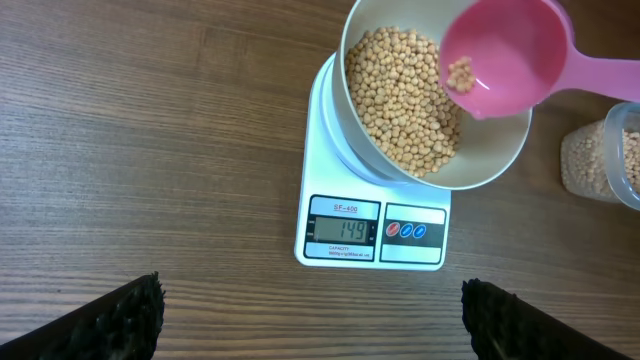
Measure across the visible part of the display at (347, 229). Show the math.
True size: about 4.8 cm
Endpoints: (315, 228), (367, 231)
Size in pixels = sqrt((367 - 315)^2 + (231 - 228)^2) = 52 px
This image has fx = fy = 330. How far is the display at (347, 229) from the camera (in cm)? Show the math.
Distance from the camera = focal length * true size / size in pixels = 330 * 4.8 / 52 = 30.5 cm
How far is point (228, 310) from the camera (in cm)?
26.8
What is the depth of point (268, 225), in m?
0.286
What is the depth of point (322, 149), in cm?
28.4
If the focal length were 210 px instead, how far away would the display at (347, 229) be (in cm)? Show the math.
Distance from the camera = focal length * true size / size in pixels = 210 * 4.8 / 52 = 19.4 cm
